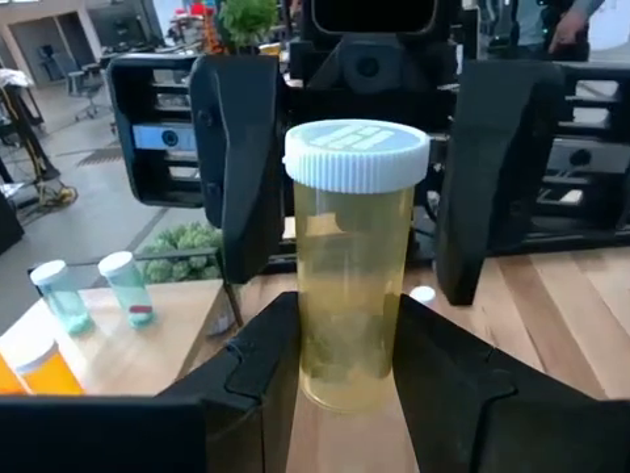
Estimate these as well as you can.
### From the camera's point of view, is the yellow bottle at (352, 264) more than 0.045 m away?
Yes.

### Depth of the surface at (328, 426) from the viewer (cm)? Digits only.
41

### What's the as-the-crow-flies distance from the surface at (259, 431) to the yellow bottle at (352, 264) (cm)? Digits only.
4

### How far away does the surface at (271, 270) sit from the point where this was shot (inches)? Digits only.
26

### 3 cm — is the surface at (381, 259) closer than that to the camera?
No.

